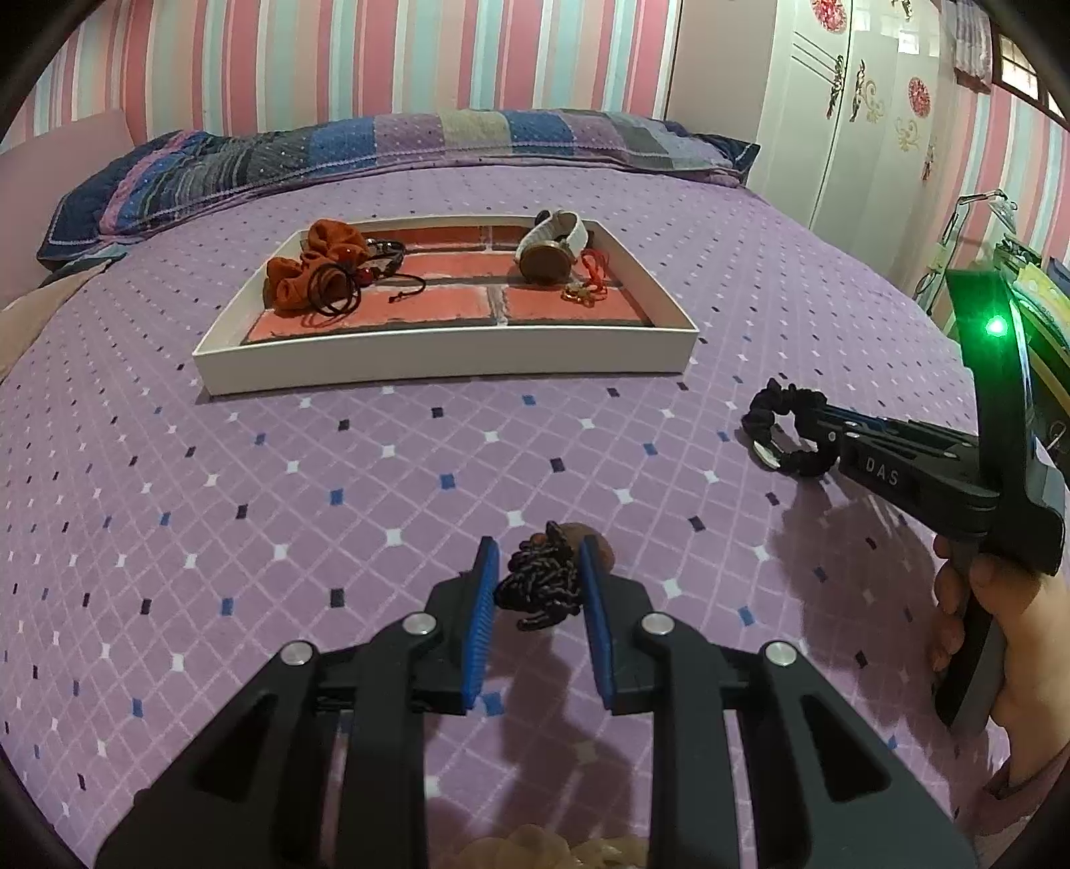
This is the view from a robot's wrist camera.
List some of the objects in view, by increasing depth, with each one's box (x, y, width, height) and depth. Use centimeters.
- white shallow box: [193, 215, 505, 181], 19.9 cm
- orange scrunchie: [264, 219, 107, 92], 27.1 cm
- black hair tie: [308, 260, 54, 58], 27.6 cm
- white wristwatch: [514, 211, 75, 74], 31.3 cm
- red cord: [580, 248, 29, 53], 39.2 cm

